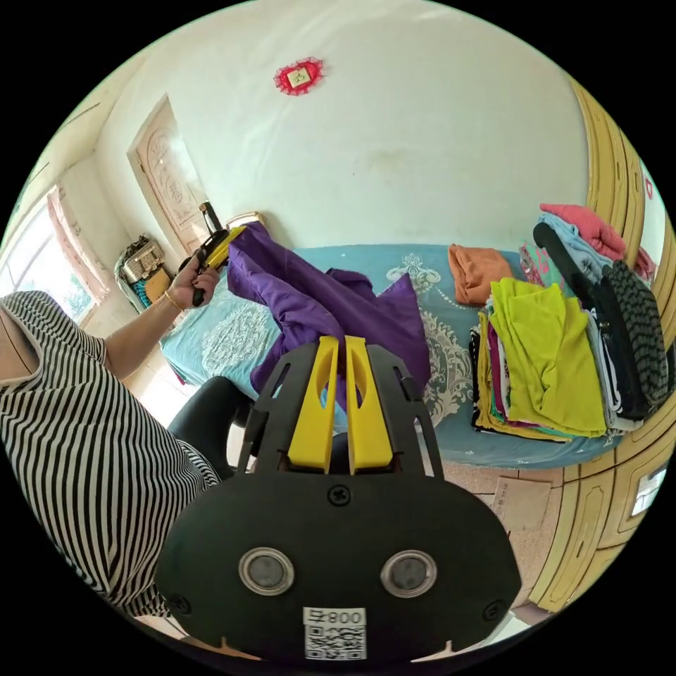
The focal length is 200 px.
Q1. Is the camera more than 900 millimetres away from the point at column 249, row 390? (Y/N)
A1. N

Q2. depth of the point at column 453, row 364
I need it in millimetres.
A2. roughly 497 millimetres

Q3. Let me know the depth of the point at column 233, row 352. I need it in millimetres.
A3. roughly 727 millimetres

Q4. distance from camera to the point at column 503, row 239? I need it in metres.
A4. roughly 0.731 metres

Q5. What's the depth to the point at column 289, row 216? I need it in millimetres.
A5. roughly 1036 millimetres

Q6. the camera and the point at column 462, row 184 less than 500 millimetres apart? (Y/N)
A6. N

